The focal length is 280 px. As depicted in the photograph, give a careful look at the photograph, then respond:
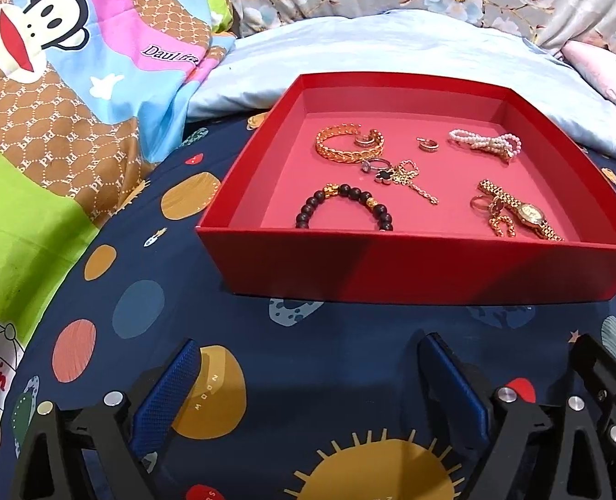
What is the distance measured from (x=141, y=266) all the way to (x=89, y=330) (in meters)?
0.059

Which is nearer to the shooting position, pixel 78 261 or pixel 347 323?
pixel 347 323

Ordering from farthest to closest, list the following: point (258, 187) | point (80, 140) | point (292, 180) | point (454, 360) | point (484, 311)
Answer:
point (80, 140), point (292, 180), point (258, 187), point (484, 311), point (454, 360)

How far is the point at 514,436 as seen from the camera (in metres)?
0.044

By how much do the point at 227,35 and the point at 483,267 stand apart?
2.595ft

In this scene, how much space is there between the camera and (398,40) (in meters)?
0.489

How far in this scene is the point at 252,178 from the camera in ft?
0.528

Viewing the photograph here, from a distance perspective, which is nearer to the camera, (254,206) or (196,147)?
(254,206)

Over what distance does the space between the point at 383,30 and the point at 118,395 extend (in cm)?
92.5

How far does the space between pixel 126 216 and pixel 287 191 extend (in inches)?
6.05

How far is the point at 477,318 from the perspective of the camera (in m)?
0.114

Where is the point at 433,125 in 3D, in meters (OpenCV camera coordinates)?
(0.127, -0.128, 0.248)

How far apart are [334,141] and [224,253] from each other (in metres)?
0.166

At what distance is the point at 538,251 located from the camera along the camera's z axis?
8.3cm

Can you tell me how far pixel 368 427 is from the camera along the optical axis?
9.4 cm

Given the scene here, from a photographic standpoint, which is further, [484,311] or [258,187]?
[258,187]

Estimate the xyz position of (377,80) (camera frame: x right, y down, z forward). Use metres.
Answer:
(0.072, -0.177, 0.250)

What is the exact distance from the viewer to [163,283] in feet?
0.519

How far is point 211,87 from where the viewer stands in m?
0.319

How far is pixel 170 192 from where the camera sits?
0.226 metres

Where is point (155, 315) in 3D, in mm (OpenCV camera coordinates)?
(-88, 37, 143)

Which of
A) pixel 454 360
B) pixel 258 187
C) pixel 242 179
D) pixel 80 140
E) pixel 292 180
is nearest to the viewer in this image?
pixel 454 360

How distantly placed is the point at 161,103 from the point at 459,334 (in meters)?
0.373
